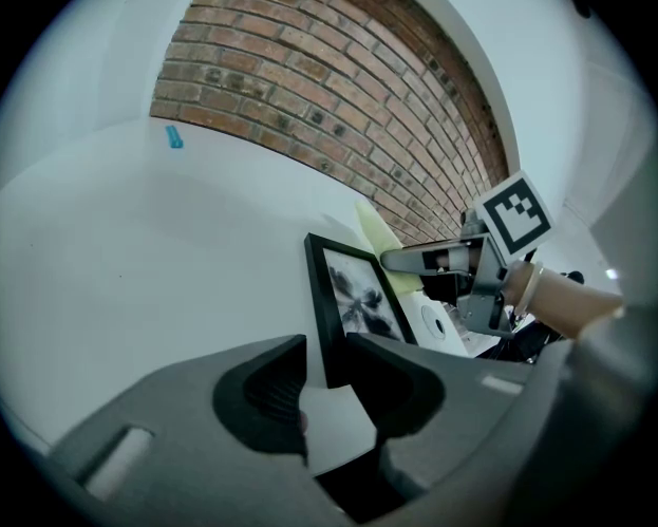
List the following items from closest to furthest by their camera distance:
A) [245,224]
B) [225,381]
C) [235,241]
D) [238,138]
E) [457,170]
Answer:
[225,381]
[235,241]
[245,224]
[238,138]
[457,170]

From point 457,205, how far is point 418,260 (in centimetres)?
94.7

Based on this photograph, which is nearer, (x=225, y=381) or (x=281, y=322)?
(x=225, y=381)

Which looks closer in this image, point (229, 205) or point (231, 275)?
point (231, 275)

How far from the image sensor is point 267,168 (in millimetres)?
288

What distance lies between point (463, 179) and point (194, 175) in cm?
104.6

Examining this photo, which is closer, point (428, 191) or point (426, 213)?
point (428, 191)

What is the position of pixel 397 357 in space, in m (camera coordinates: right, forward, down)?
(0.030, 0.062, 0.042)

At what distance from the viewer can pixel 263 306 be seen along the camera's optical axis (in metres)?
0.109

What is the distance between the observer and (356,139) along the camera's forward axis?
0.436 m

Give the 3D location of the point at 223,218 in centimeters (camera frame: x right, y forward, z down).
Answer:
(-10.8, 14.1, -4.6)

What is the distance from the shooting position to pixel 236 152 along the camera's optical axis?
269mm

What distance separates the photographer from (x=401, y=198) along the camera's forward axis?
65.0cm

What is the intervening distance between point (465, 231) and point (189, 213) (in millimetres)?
279

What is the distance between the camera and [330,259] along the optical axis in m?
0.178

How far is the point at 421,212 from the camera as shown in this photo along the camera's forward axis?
74.5 centimetres

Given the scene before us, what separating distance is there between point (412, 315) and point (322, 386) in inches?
6.72

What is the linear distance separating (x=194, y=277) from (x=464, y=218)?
274 mm

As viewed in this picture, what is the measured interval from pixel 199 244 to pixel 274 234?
2.98 inches

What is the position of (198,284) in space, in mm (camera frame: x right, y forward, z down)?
(-90, 91, 15)

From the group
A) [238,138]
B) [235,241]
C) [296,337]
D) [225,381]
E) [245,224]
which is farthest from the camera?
[238,138]

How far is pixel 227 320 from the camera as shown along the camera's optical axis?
0.292 feet

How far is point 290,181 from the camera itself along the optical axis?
0.299 m
